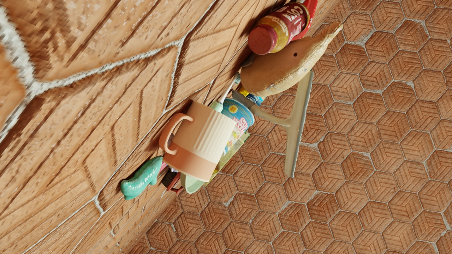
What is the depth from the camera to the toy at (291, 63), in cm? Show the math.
Edge pixels: (240, 70), (343, 26)
True size parallel to the image plane ≈ 20.7 cm
Size in the image = √((343 - 240)² + (70 - 26)²) = 112 px
Focal length ≈ 320 px
Distance from the camera = focal length × true size / size in the image = 320 × 20.7 / 112 = 59.1 cm
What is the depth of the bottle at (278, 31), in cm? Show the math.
Edge pixels: (250, 50), (316, 0)
True size parallel to the image plane ≈ 13.5 cm
Size in the image = √((316 - 250)² + (50 - 0)²) = 83 px
Distance from the camera = focal length × true size / size in the image = 320 × 13.5 / 83 = 52.0 cm
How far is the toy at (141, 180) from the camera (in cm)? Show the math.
Edge pixels: (120, 190), (162, 157)
True size parallel to the image plane ≈ 9.1 cm
Size in the image = √((162 - 120)² + (190 - 157)²) = 53 px
Distance from the camera = focal length × true size / size in the image = 320 × 9.1 / 53 = 54.9 cm
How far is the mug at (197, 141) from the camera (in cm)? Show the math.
Edge pixels: (209, 107), (177, 170)
True size parallel to the image plane ≈ 11.1 cm
Size in the image = √((209 - 177)² + (170 - 107)²) = 71 px
Distance from the camera = focal length × true size / size in the image = 320 × 11.1 / 71 = 50.0 cm
